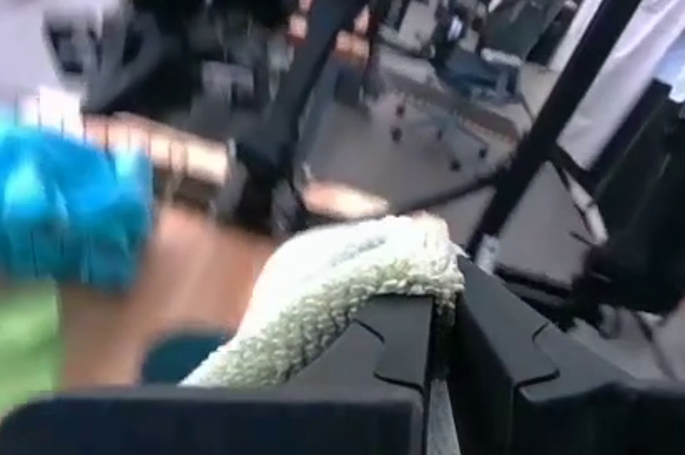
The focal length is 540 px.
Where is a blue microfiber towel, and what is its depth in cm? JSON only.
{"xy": [40, 200], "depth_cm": 55.9}
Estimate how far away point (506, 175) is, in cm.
82.5
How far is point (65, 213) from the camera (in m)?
0.574
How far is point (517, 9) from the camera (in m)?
3.256
